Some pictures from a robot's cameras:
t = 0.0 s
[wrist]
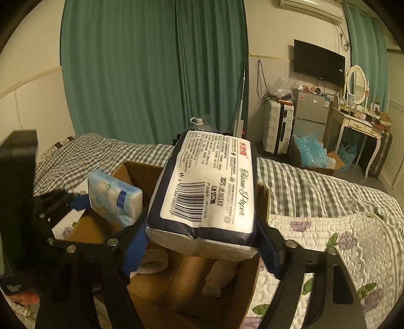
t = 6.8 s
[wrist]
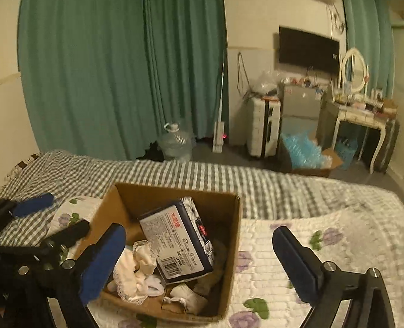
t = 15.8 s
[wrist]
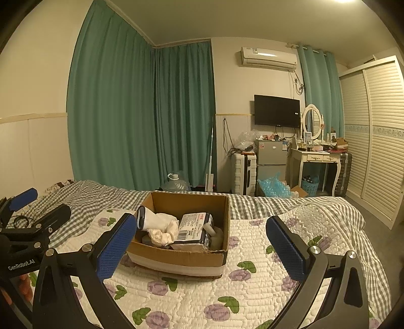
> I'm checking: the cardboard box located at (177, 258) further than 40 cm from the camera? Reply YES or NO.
NO
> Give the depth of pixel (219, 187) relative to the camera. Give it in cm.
235.7 cm
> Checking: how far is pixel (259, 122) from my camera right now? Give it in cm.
200.1 cm
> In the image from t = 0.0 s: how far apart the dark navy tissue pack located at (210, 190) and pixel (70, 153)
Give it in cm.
79.9 cm
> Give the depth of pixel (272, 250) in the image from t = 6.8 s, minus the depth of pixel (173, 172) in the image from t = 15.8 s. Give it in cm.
-211.2 cm
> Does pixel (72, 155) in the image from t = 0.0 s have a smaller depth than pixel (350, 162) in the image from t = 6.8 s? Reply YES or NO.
YES
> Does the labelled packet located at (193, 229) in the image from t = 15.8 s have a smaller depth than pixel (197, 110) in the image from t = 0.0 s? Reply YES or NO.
YES
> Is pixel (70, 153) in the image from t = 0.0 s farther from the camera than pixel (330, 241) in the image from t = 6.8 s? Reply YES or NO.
YES
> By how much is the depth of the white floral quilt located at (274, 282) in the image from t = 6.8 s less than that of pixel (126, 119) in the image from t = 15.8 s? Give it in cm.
126.0 cm
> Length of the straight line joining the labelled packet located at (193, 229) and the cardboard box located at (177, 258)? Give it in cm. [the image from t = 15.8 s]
10.7 cm
